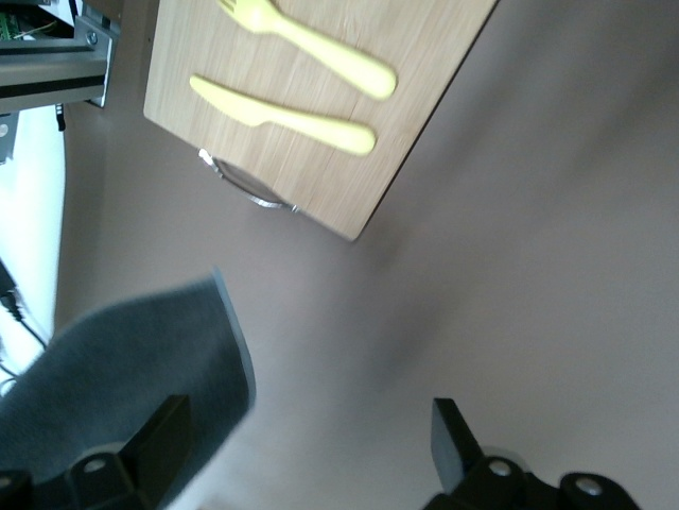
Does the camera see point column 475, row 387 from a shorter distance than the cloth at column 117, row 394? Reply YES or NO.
NO

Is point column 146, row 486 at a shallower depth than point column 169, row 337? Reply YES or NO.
YES

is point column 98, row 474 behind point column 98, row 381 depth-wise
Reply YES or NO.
NO

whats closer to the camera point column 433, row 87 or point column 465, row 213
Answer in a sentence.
Comparing point column 433, row 87 with point column 465, row 213, the nearer to the camera is point column 433, row 87.

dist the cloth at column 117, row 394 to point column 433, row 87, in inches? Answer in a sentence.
The Euclidean distance from the cloth at column 117, row 394 to point column 433, row 87 measures 11.0 inches.

